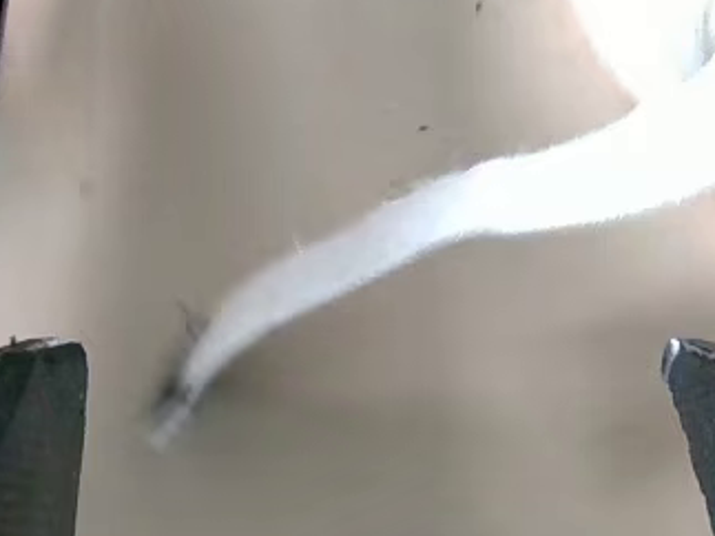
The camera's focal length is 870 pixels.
Q: Quick one: point [525, 406] or point [288, 142], which is farther out from the camera? Reply in plain English.
A: Point [288, 142] sits farther back.
Q: What is the distance between the camera and point [713, 503], in mm? A rough figure will do. Reply in plain English.
A: 95mm, roughly.
Q: How far away does point [144, 246] sit from the point where this was shot, in mm? A rough figure will do. Reply in plain English.
A: It's 177mm away.
Q: What is the depth value of point [107, 198], in mm? A rough figure will do. Reply in plain English.
A: I'd estimate 186mm.
Q: How far off is point [87, 244] from point [713, 503], in mm? A rough figure will do. Reply in plain English.
A: Close to 132mm.
Q: Estimate the real-world distance between point [144, 246] and point [525, 406]. Use mm. A rough figure will do. Reply in plain English.
A: The distance is about 83mm.
